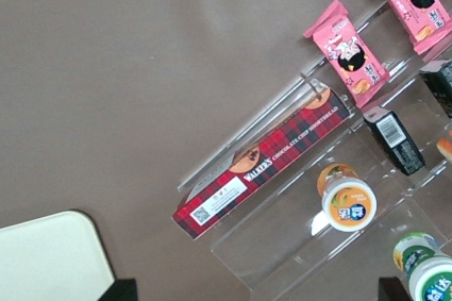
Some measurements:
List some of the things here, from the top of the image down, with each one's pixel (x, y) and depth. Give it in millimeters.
pink snack packet: [334, 33]; 491 mm
small black box: [385, 126]; 434 mm
red plaid cookie box: [238, 178]; 475 mm
white orange-labeled jar: [349, 204]; 425 mm

